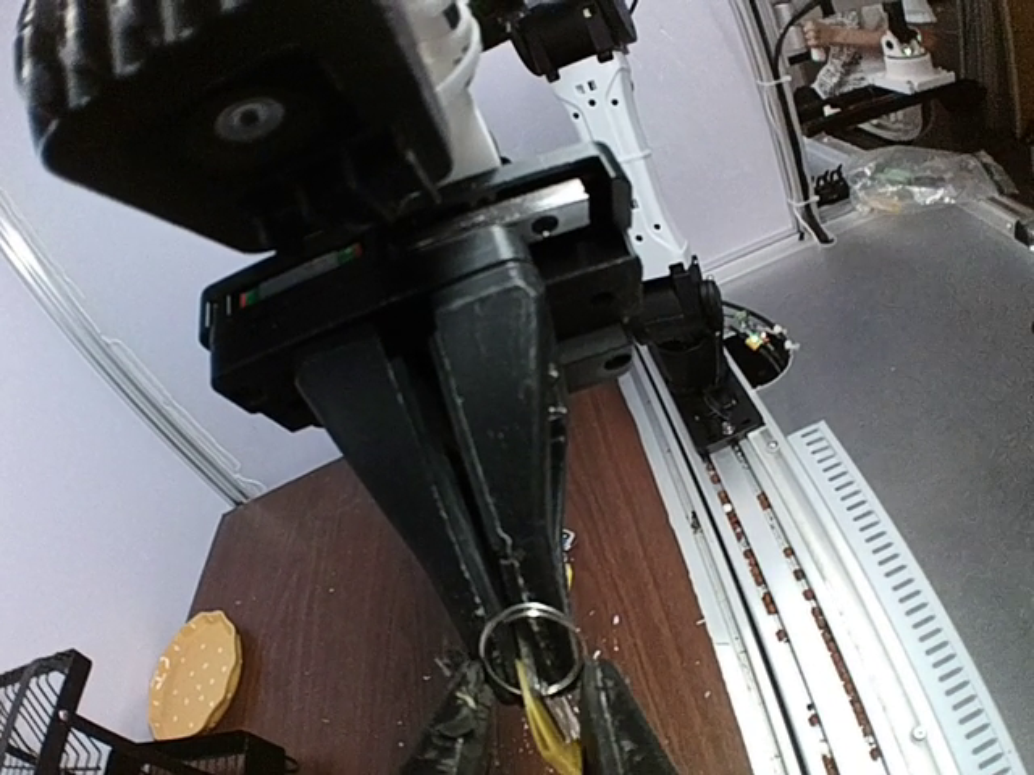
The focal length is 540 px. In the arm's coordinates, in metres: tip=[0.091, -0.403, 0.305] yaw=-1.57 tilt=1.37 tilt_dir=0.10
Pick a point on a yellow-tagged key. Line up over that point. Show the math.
Yellow-tagged key: at (561, 754)
Where the gripper would land: (537, 681)
Gap right in the picture ≈ 0.003 m
Gap up in the picture ≈ -0.014 m
Picture right, in the arm's axes = (cos(yaw), sin(yaw)) = (cos(-1.57), sin(-1.57)) = (0.001, -1.000)
Picture up, in the arm's axes = (-sin(yaw), cos(yaw)) = (1.000, 0.001)
Move = gap right * picture right + gap up * picture up = 0.003 * (0.001, -1.000) + (-0.014) * (1.000, 0.001) = (-0.014, -0.003) m
Goal = tip + move = (0.091, -0.403) + (-0.014, -0.003) = (0.077, -0.406) m
Distance to move = sqrt((-0.014)^2 + (-0.003)^2) = 0.014 m
Lined up already (within 0.02 m)? 0.014 < 0.02, so yes
